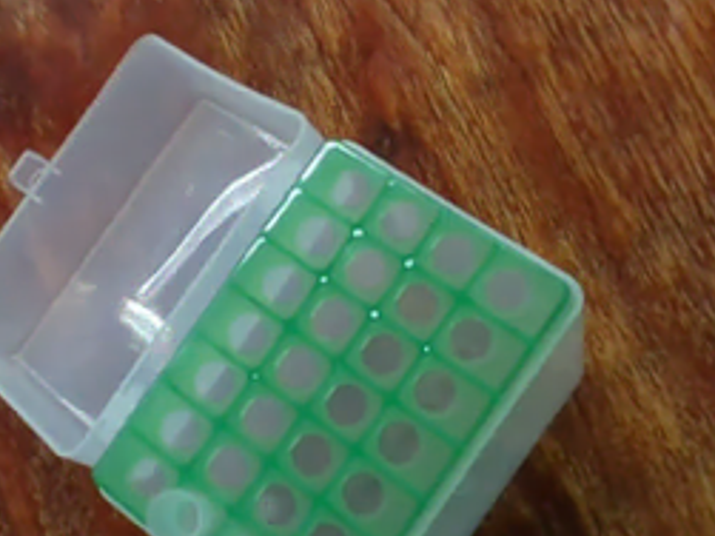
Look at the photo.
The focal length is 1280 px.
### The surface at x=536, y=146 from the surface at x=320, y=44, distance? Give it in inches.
3.7 inches or so.

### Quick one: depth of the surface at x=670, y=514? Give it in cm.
47.6 centimeters from the camera.

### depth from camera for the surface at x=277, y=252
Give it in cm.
About 35.7 centimeters from the camera.

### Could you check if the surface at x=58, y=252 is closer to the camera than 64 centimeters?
yep

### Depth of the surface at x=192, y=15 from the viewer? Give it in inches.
The depth is 20.2 inches.

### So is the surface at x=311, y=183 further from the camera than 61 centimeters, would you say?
nope

